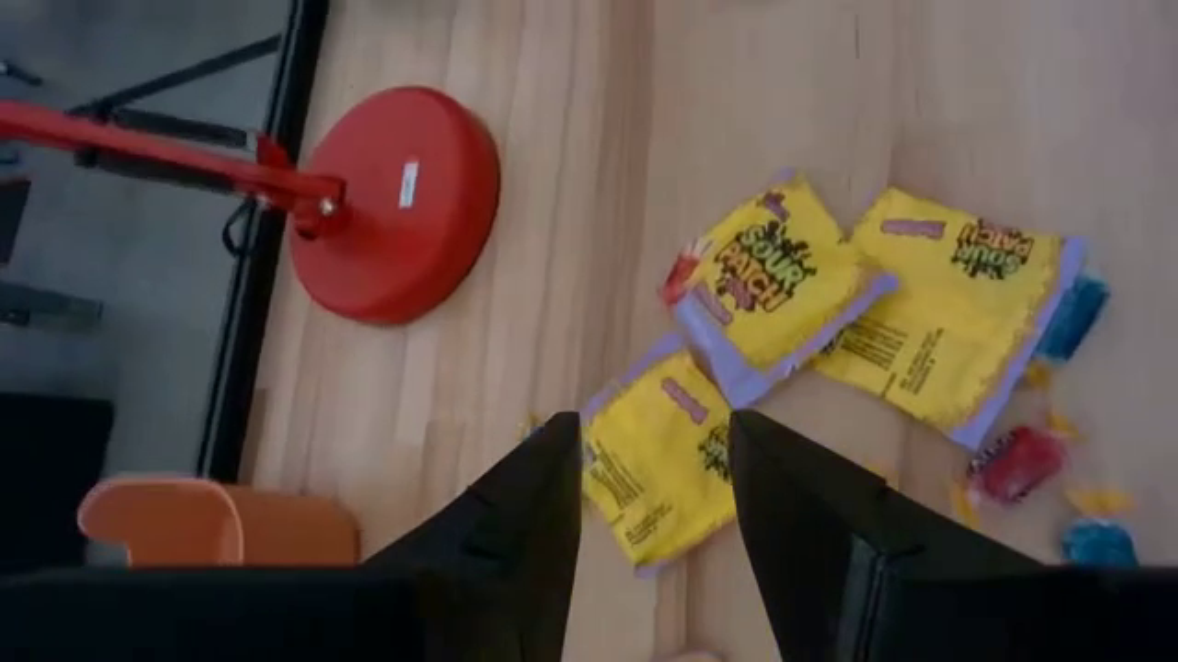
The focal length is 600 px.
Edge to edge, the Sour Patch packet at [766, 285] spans 3 inches.
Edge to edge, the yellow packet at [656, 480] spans 3 inches.
